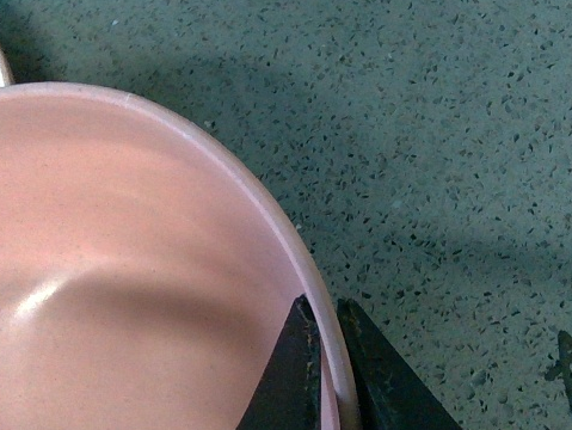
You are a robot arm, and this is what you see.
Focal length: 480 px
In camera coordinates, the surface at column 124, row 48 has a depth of 192 mm.
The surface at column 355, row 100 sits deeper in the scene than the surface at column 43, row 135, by 70 mm.
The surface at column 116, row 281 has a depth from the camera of 133 mm.
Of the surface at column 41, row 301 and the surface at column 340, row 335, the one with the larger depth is the surface at column 41, row 301.
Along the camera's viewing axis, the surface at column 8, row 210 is 123 mm out.
